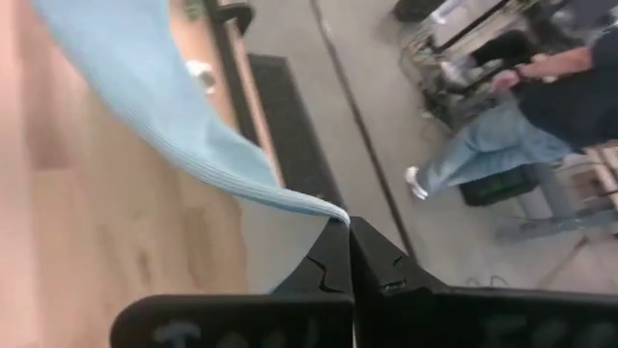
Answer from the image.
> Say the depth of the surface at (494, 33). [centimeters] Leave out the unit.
287
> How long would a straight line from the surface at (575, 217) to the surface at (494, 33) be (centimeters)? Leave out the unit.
175
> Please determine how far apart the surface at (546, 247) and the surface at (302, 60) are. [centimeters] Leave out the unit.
295
